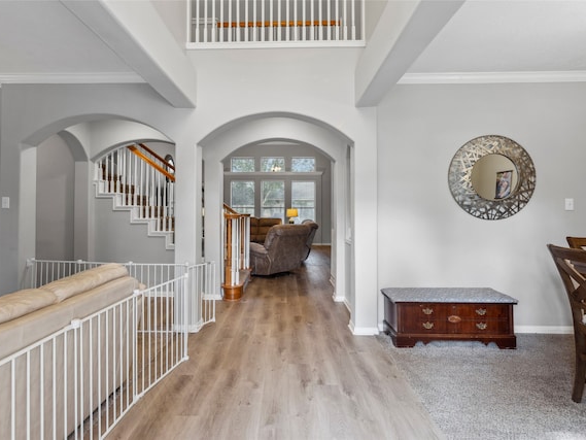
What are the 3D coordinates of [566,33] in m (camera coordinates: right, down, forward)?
(2.26, -1.54, 2.76)

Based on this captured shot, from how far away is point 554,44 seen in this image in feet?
9.59

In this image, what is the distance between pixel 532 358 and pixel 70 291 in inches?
136

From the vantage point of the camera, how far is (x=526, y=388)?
7.51 feet

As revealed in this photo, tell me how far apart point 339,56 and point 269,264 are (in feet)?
12.5

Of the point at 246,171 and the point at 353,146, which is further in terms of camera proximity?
the point at 246,171

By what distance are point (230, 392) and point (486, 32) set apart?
11.1 ft

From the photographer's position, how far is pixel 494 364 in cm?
267

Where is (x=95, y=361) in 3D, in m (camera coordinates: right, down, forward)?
(-1.11, 0.79, 1.78)

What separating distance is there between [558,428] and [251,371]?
6.21 ft

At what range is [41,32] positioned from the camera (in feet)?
8.36

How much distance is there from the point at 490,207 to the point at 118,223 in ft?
16.1

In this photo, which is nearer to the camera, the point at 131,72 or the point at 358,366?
the point at 358,366

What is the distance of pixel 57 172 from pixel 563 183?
6.26m

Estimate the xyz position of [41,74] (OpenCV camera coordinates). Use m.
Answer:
(-2.58, -1.49, 3.22)

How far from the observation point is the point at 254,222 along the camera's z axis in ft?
29.1

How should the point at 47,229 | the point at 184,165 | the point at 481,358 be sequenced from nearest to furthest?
the point at 481,358 → the point at 184,165 → the point at 47,229

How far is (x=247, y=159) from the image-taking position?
11.4m

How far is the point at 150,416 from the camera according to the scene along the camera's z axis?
186 cm

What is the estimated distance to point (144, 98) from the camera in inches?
129

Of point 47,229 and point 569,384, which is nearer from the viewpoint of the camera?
point 569,384

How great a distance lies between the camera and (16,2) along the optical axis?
221cm

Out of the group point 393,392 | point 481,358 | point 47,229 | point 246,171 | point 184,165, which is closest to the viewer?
point 393,392
